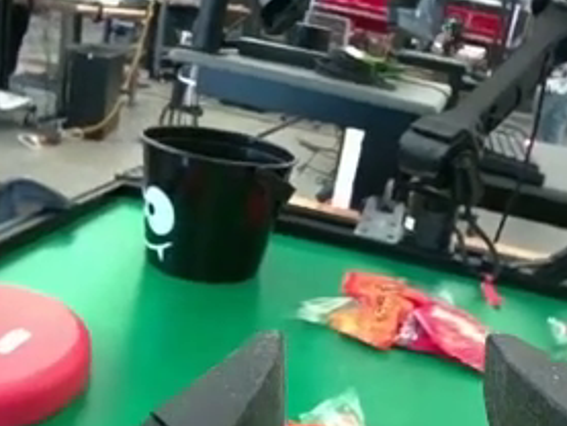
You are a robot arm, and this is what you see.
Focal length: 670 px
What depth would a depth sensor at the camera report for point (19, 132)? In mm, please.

Around 4385 mm.

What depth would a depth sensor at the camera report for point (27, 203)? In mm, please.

Around 673 mm.

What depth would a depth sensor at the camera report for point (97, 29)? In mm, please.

Around 5458 mm.

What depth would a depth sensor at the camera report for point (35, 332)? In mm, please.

Around 418 mm.

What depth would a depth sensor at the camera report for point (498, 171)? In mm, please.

Around 1025 mm.

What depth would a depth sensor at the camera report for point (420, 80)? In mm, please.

Around 1377 mm.

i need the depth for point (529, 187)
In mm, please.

1014 mm.

